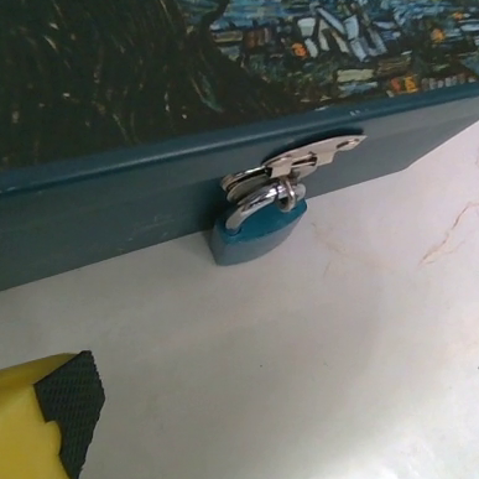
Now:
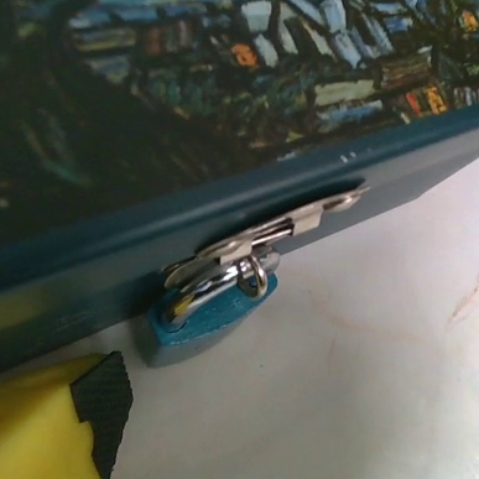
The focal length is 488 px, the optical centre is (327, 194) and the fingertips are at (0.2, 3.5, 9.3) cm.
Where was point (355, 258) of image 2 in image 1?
[356, 207]
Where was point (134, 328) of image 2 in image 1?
[207, 236]
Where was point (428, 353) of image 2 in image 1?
[402, 283]
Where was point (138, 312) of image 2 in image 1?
[207, 226]
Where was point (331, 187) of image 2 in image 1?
[342, 130]
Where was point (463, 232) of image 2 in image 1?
[439, 197]
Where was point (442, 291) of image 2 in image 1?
[417, 239]
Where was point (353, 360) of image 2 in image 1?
[345, 280]
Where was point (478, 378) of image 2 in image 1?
[439, 307]
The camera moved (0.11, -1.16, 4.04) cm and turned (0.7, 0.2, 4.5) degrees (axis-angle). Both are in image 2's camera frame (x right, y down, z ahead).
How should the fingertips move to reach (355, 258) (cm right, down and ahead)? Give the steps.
In image 1: (356, 207)
Lens distortion: small
Without the rotation = (356, 207) rotated by (-0.7, -0.2, -4.5) degrees = (355, 211)
Disparity in y = 211 - 258 = -47 px
Pixels from centre = 211 - 194 = 17 px
Depth = (focal length · move down - pixels from centre · move ahead) / disparity = (488 · (-1.16) - 17 · 4.04) / (-47) = (-566.08 - 68.68) / (-47) = -634.76 / (-47) = 13.5 cm
Right of the camera = (x - centre x) · depth / focal length = (355 - 327) · 13.5 / 488 = 0.8 cm
Down from the camera = (y - centre y) · depth / focal length = (258 - 194) · 13.5 / 488 = 1.8 cm
From the fingertips = (right, down, depth) - fingertips = (0.8, 1.8, 13.5) - (0.2, 3.5, 9.3) = (0.6, -1.7, 4.2) cm
Between the fingers? no
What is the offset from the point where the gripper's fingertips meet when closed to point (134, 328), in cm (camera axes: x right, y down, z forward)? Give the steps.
In image 1: (207, 236)
Lens distortion: small
Without the rotation = (207, 236) rotated by (-0.7, -0.2, -4.5) degrees = (209, 251)
Disparity in y = 251 - 328 = -77 px
Pixels from centre = 251 - 194 = 57 px
Depth = (focal length · move down - pixels from centre · move ahead) / disparity = (488 · (-1.16) - 57 · 4.04) / (-77) = (-566.08 - 230.28) / (-77) = -796.36 / (-77) = 10.3 cm
Right of the camera = (x - centre x) · depth / focal length = (134 - 327) · 10.3 / 488 = -4.1 cm
Down from the camera = (y - centre y) · depth / focal length = (328 - 194) · 10.3 / 488 = 2.8 cm
From the fingertips = (right, down, depth) - fingertips = (-4.1, 2.8, 10.3) - (0.2, 3.5, 9.3) = (-4.3, -0.7, 1.0) cm
Between the fingers? maybe
